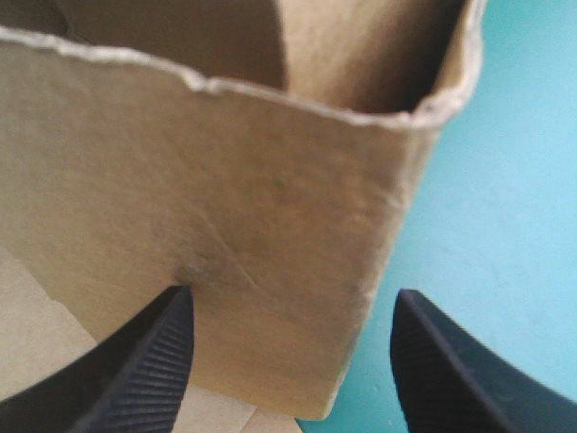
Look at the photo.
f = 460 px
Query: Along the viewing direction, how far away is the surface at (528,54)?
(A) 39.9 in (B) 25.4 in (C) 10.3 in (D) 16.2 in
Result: C
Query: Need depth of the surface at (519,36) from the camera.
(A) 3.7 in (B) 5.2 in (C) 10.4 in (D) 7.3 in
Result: C
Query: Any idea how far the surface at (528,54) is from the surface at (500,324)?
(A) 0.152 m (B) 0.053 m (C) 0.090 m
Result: A
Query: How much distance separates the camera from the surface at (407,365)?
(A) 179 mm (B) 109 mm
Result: B
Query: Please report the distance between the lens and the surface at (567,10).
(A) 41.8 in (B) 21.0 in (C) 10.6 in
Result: C
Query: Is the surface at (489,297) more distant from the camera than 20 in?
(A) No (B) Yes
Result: A
